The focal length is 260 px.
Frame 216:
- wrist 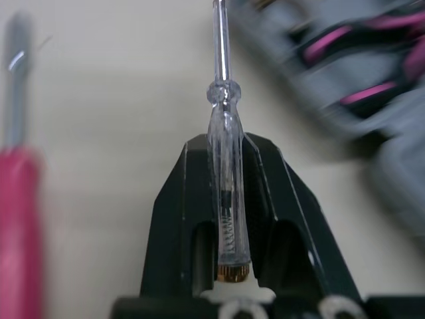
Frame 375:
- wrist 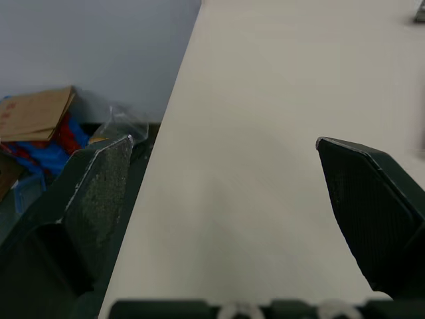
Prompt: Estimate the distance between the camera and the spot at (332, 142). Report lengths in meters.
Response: 0.090 meters

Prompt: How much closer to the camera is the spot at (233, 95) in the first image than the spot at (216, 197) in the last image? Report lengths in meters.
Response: 0.089 meters

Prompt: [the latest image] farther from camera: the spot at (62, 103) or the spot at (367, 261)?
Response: The spot at (62, 103)

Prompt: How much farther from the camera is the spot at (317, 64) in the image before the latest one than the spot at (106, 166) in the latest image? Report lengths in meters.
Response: 0.088 meters

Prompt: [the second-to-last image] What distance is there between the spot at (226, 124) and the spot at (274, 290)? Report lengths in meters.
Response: 0.052 meters

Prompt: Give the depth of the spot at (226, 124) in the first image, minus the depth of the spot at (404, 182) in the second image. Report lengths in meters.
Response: 0.025 meters

